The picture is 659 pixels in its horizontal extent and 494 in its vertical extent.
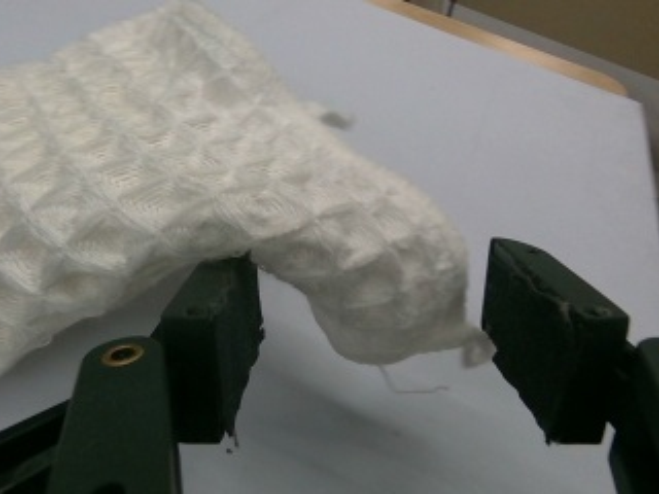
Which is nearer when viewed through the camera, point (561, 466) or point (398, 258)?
point (398, 258)

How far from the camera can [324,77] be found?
0.874 feet

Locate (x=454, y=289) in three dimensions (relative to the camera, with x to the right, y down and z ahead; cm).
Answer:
(2.4, 0.8, 8.6)

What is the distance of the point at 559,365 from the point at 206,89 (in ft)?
0.31

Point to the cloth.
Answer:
(213, 196)

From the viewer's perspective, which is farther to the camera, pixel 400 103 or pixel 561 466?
pixel 400 103

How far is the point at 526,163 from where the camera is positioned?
0.24m

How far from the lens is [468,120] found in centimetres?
26.2

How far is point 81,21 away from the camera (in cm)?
26.0

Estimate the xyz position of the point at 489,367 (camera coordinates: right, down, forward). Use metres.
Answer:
(0.055, 0.041, 0.153)

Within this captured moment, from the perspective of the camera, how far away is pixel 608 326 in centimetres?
6.7

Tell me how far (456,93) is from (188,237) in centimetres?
24.3

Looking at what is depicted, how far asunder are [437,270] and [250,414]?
7.9cm

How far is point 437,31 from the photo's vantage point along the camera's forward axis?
0.34 meters

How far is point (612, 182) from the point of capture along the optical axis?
9.67 inches

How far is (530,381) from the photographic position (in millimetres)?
81

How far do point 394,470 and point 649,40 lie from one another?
1618 mm

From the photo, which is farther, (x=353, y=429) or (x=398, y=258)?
(x=353, y=429)
